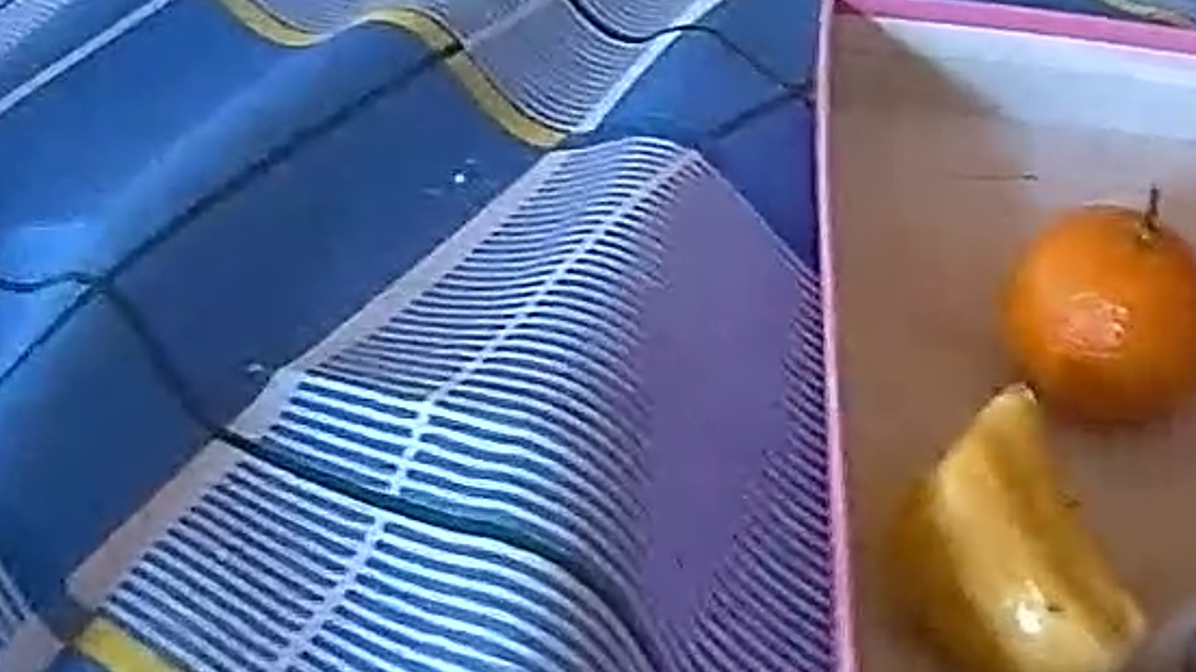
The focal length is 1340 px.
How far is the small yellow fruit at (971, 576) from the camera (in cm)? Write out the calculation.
Actual span: about 3.1 cm
Endpoints: (905, 610), (1085, 520)
Span in the image = sqrt((1085 - 905)^2 + (610 - 520)^2) = 201 px
Distance from the camera = focal length * actual span / span in the image = 1340 * 3.1 / 201 = 20.7 cm
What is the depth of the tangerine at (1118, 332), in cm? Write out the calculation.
Actual span: about 4.0 cm
Endpoints: (1060, 216), (1160, 416)
Span in the image = sqrt((1160 - 1060)^2 + (416 - 216)^2) = 224 px
Distance from the camera = focal length * actual span / span in the image = 1340 * 4.0 / 224 = 23.9 cm
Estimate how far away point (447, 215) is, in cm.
27.6
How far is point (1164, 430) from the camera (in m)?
0.244
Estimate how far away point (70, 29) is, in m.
0.298
